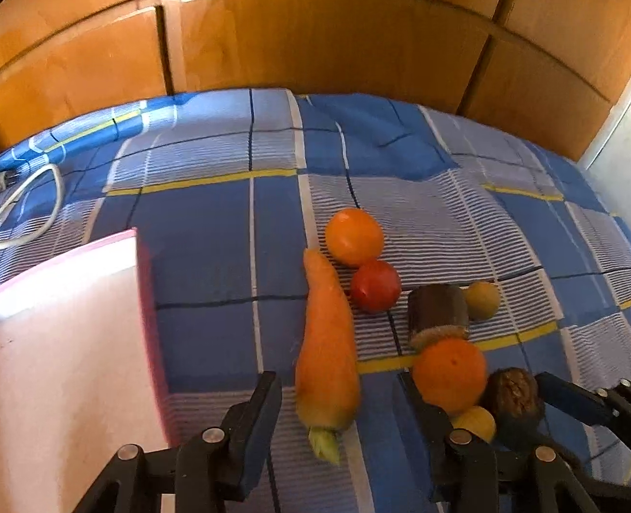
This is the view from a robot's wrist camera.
Q1. What's the range from the camera to pixel (249,254)? Use a full sentence.
A1. The depth at pixel (249,254) is 18.4cm.

Q2. Pixel (295,436) from pixel (390,371), distance? Use a full sentence.
A2. Measured point to point, pixel (295,436) and pixel (390,371) are 6.1cm apart.

Q3. which of pixel (212,218) and pixel (233,348) does the camera see from farther away
Use a full sentence.
A3. Seen from the camera, of pixel (212,218) and pixel (233,348) the further one is pixel (212,218).

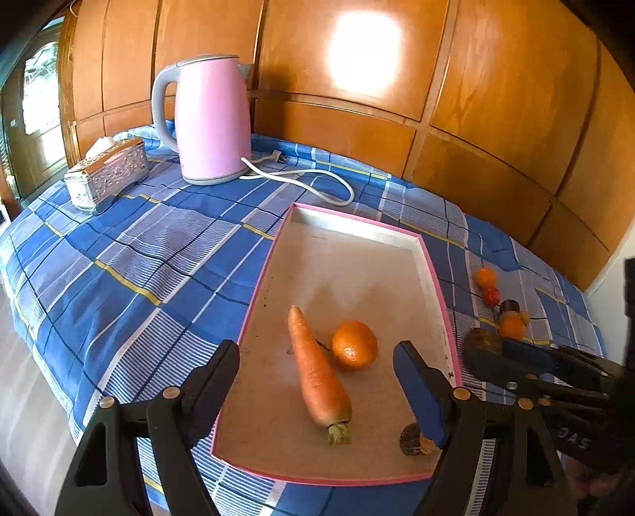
Q4. What's the range from the camera to pixel (170,271)? Use a full sentence.
A4. The depth at pixel (170,271) is 24.1cm.

Q5. Pixel (132,271) from pixel (143,113), distance? Use a full sentence.
A5. Measured point to point, pixel (132,271) and pixel (143,113) are 69.6cm apart.

Q6. which of pixel (143,113) and pixel (250,464) does the camera see from farther away
Use a full sentence.
A6. Seen from the camera, of pixel (143,113) and pixel (250,464) the further one is pixel (143,113).

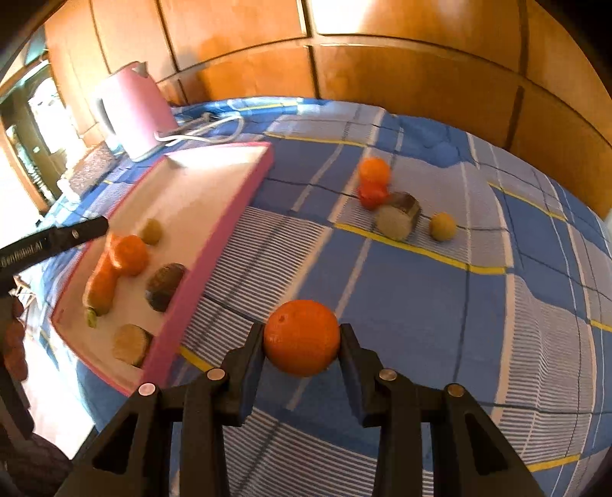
Q7. What's the range from the camera to pixel (484,203)? Use a full sentence.
A7. The depth at pixel (484,203) is 18.7cm.

Q8. Pixel (331,171) from pixel (458,151), distance? Use a full sentence.
A8. Measured point to point, pixel (331,171) and pixel (458,151) are 17.8cm apart.

Q9. which of pixel (331,171) and pixel (189,401) does the camera see from farther away
Use a full sentence.
A9. Seen from the camera, of pixel (331,171) and pixel (189,401) the further one is pixel (331,171).

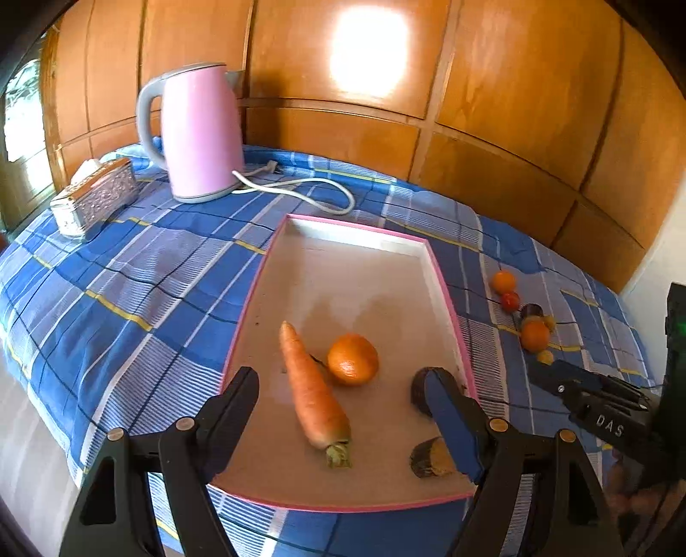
Q10. What's the range from the camera to pixel (375,413)? Use a full sentence.
A10. The depth at pixel (375,413) is 18.9cm.

Q11. Pixel (485,296) from pixel (269,282), distance? Use a full sentence.
A11. Measured point to point, pixel (485,296) and pixel (269,282) are 27.6cm apart.

Q12. which of pixel (159,294) and pixel (485,296) does the camera see from farther away
Use a full sentence.
A12. Seen from the camera, of pixel (159,294) and pixel (485,296) the further one is pixel (485,296).

